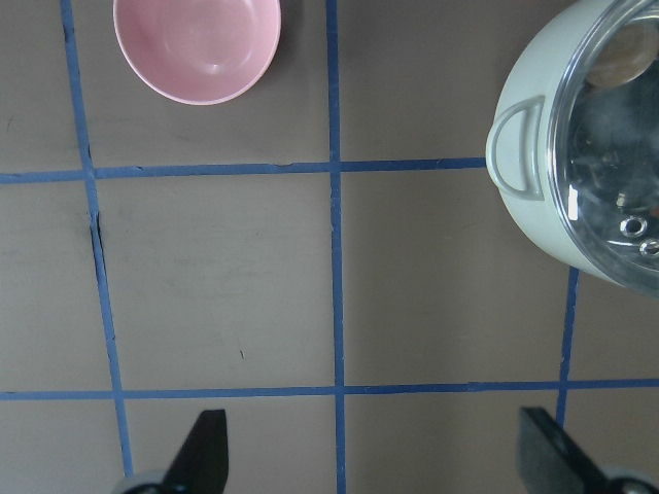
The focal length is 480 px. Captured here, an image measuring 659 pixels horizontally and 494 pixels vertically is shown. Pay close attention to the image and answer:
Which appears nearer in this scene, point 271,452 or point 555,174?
point 555,174

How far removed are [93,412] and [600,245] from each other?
0.526m

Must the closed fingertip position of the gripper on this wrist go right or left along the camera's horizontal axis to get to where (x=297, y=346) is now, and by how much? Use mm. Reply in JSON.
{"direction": "left", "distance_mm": 51}

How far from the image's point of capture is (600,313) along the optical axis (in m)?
0.490

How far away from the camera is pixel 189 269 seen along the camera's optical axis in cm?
48.4

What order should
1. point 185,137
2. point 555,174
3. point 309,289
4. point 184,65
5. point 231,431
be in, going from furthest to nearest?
point 231,431 → point 309,289 → point 185,137 → point 184,65 → point 555,174

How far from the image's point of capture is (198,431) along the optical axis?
0.130 metres

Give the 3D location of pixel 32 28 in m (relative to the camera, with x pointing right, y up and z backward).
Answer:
(-0.276, 0.200, -0.434)

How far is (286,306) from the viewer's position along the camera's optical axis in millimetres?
492

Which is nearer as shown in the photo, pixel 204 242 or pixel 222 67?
pixel 222 67

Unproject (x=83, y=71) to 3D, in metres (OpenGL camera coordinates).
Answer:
(-0.233, 0.163, -0.442)

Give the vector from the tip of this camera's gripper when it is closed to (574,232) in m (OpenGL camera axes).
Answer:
(0.165, 0.069, -0.190)

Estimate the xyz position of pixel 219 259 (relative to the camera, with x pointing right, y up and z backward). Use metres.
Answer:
(-0.115, -0.014, -0.481)

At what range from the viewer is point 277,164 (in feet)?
1.508

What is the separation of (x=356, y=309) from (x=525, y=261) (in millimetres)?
177

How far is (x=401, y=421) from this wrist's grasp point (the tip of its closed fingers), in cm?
38.8

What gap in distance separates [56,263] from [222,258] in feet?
0.560

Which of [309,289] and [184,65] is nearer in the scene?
[184,65]

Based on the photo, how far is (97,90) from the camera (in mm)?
445

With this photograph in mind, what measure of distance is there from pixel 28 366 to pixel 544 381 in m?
0.553

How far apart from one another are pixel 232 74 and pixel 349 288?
0.233 meters

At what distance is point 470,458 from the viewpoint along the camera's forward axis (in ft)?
1.736

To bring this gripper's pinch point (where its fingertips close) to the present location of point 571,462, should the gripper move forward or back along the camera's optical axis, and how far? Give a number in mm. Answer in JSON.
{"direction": "back", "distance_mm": 47}

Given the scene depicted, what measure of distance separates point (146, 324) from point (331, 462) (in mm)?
253

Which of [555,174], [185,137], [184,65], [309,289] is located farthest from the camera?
[309,289]

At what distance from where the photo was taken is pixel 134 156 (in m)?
0.459

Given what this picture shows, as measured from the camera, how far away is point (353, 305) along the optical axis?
0.491 m
